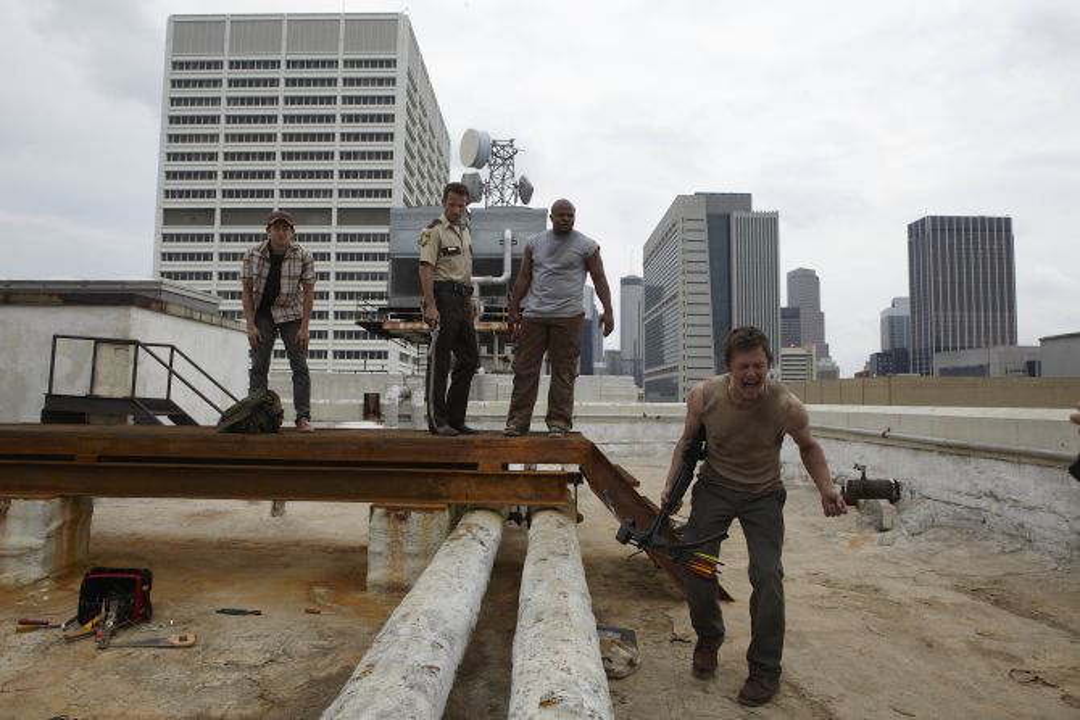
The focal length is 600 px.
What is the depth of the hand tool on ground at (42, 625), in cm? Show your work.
Opposite edges: (15, 625), (63, 625)
Real size ≈ 28.1 cm
Apparent size = 63 - 15 = 48 px
Depth = focal length · real size / apparent size = 600 · 28.1 / 48 = 351.2 cm
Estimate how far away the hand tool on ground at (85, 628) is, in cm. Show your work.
Opposite edges: (63, 639), (101, 621)
Real size ≈ 24.2 cm
Apparent size = √((101 - 63)² + (639 - 621)²) = 42 px
Depth = focal length · real size / apparent size = 600 · 24.2 / 42 = 345.7 cm
